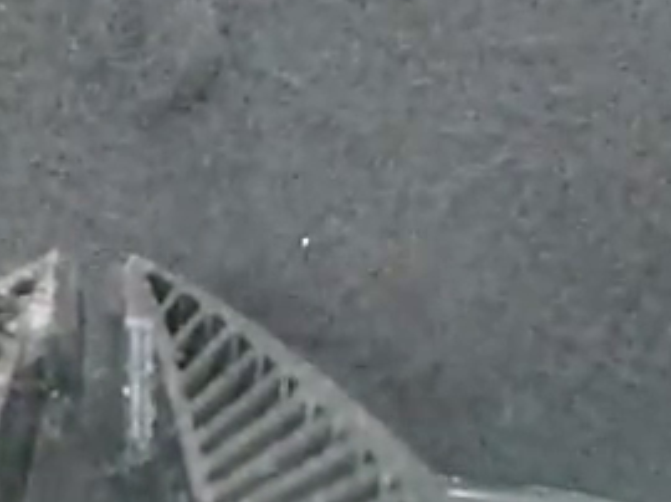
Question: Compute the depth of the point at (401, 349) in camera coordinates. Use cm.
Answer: 15.2

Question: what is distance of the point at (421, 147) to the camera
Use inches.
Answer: 6.2

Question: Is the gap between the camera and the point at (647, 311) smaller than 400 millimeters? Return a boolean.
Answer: true

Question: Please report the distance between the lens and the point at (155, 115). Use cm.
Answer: 14.6

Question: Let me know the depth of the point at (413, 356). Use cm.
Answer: 15.2

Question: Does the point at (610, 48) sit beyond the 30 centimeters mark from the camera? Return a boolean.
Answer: false

